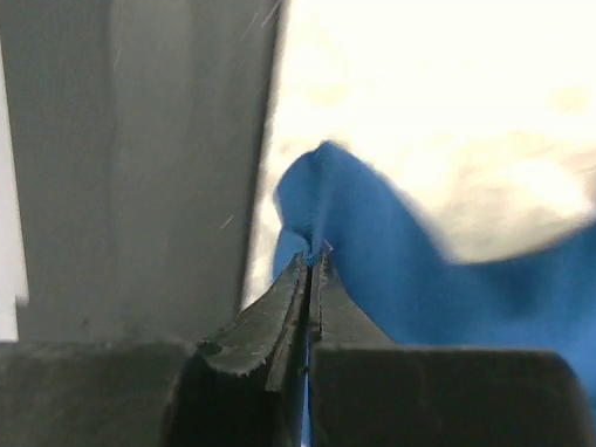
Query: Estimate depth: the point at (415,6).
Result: Around 15.5 cm.
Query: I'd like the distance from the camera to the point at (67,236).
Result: Around 23.1 cm.
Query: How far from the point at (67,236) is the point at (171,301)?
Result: Around 5.9 cm.
